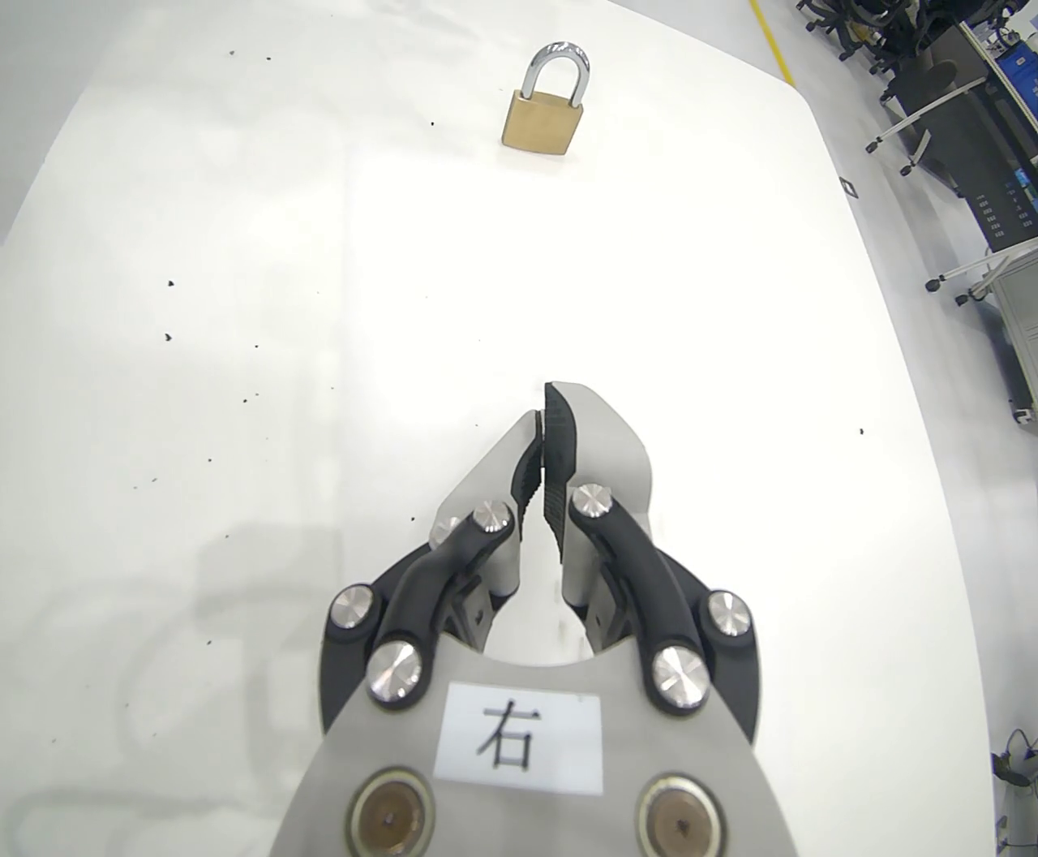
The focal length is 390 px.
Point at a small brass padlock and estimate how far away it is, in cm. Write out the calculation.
Position in the image: (542, 123)
Opposite edges: (520, 89), (582, 106)
Apparent span = √((582 - 520)² + (106 - 89)²) = 64 px
Actual span ≈ 4.0 cm
Distance = focal length · actual span / apparent span = 390 · 4.0 / 64 = 24.4 cm
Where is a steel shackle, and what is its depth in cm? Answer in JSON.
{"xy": [560, 49], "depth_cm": 20.9}
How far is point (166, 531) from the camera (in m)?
0.138
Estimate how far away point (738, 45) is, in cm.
203.6
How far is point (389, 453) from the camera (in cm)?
17.3
